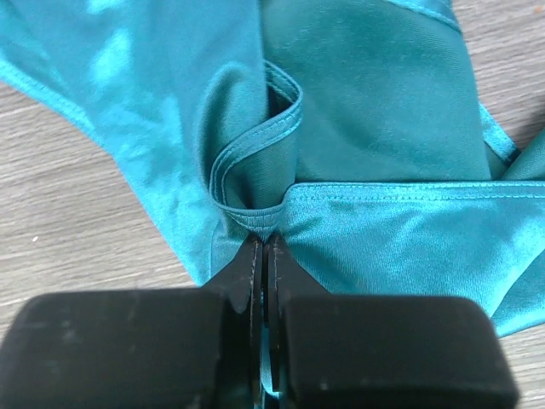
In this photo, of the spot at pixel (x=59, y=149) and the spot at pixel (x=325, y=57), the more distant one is the spot at pixel (x=59, y=149).
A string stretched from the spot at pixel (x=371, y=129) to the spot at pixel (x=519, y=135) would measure 7.6 cm.
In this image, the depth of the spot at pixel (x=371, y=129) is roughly 15.2 cm.
